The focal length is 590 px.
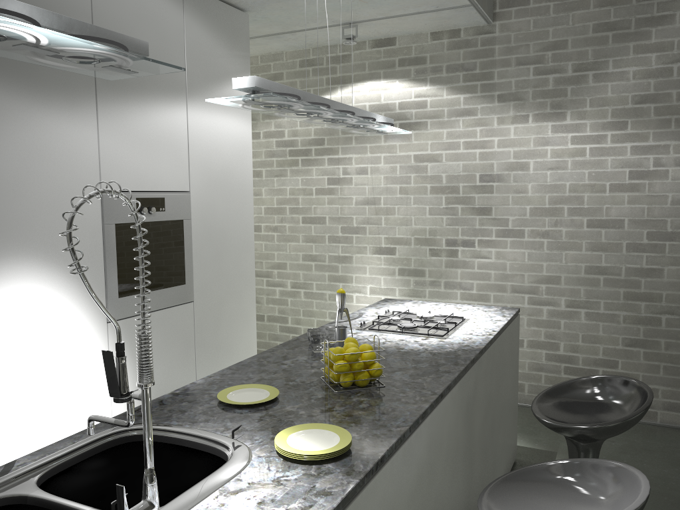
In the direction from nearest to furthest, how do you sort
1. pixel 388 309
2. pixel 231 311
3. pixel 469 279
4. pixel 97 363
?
pixel 97 363
pixel 388 309
pixel 231 311
pixel 469 279

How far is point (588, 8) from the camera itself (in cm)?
424

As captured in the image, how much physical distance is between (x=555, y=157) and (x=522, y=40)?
3.00ft

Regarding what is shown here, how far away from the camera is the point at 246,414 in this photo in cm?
192

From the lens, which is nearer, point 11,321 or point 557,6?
point 11,321

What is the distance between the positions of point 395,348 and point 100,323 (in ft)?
5.14

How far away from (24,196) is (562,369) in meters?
3.85

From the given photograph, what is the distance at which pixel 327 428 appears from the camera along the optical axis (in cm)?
173

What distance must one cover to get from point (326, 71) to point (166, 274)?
2.57 meters

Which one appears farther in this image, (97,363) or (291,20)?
(291,20)

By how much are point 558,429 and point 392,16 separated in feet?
10.6

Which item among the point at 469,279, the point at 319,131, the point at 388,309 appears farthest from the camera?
the point at 319,131

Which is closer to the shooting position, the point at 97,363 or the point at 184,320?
the point at 97,363

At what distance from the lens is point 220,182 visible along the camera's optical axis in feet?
13.1

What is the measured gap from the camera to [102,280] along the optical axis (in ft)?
10.2

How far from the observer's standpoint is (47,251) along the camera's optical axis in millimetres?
2806

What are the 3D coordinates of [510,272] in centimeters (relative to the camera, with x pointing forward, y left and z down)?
(466, -135, 14)

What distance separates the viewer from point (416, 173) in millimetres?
4917

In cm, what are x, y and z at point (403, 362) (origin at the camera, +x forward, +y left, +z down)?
(250, -27, 46)

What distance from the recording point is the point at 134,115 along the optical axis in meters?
3.27

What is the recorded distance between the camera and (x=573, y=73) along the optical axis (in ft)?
14.2

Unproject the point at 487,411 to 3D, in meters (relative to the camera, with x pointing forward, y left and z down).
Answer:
(2.86, -0.72, 0.76)

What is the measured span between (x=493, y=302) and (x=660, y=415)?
1.43 meters
